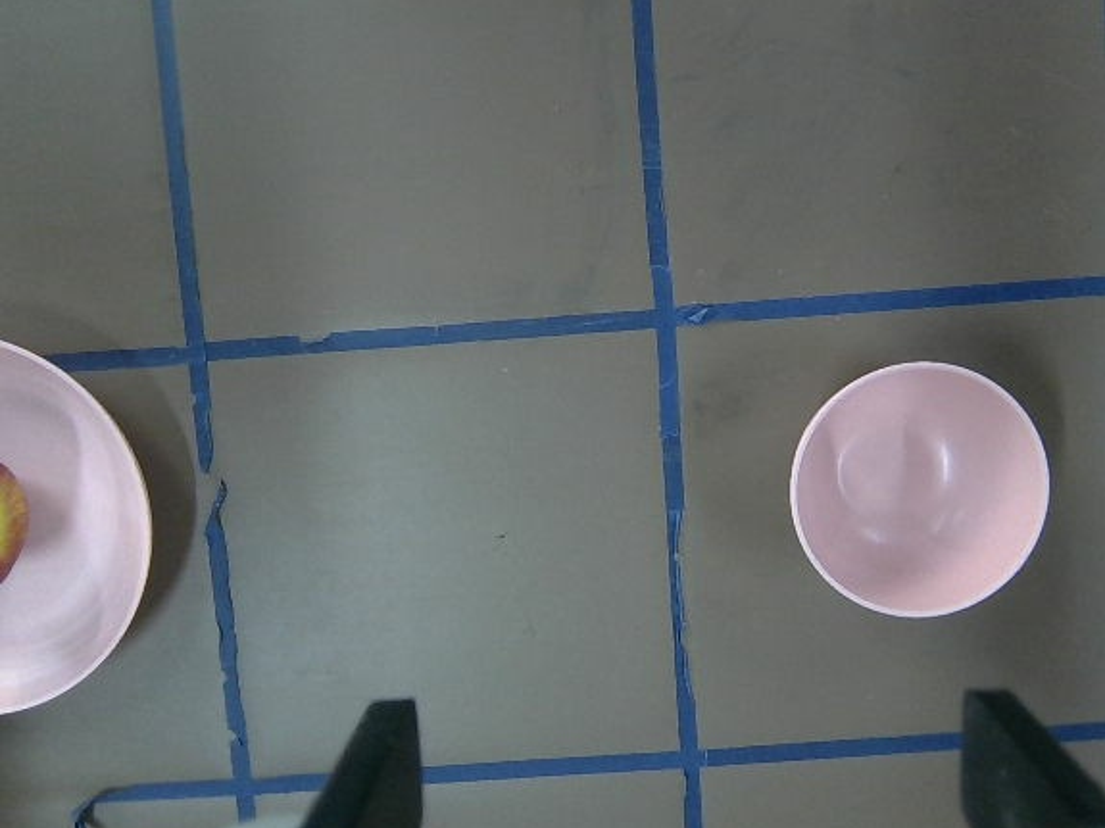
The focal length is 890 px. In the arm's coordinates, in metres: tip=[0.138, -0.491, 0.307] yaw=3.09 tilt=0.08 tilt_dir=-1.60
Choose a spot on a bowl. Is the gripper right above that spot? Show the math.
Bowl: at (923, 490)
Going straight down, the gripper lands at: (649, 491)
Offset right in the image ≈ 0.140 m
Offset up in the image ≈ -0.002 m
Image right, in the arm's axes = (cos(yaw), sin(yaw)) = (cos(3.09), sin(3.09)) = (-0.999, 0.052)
Image up, in the arm's axes = (-sin(yaw), cos(yaw)) = (-0.052, -0.999)
Move = offset right * image right + offset up * image up = 0.140 * (-0.999, 0.052) + (-0.002) * (-0.052, -0.999) = (-0.140, 0.009) m
Goal = tip + move = (0.138, -0.491) + (-0.140, 0.009) = (-0.002, -0.482) m
Length of the move = sqrt((-0.140)^2 + 0.009^2) = 0.140 m
Lined up (within 0.02 m)? 0.140 >= 0.02, so no
